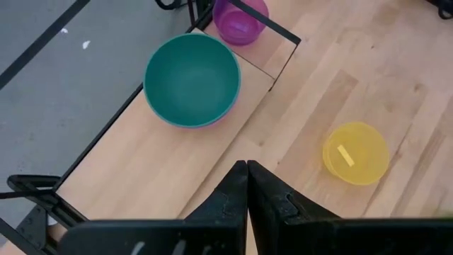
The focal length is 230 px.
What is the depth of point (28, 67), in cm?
136.6
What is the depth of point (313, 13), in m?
0.538
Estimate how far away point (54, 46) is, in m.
1.397
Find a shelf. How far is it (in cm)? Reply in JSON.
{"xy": [156, 159], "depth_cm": 41.1}
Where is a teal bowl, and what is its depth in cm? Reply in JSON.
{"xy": [192, 80], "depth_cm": 40.7}
